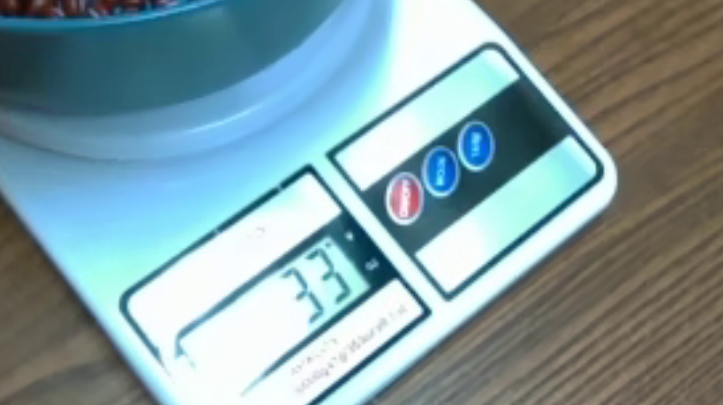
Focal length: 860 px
Q: If I'm looking through this camera, how far away is pixel (530, 136) (meters)? Digits only.
A: 0.265
Q: the camera and pixel (342, 321) less than 0.1 m apart? (yes/no)
A: No.
Q: I'd like the distance from the camera to pixel (507, 83). (Unit: meters) Digits only.
A: 0.271
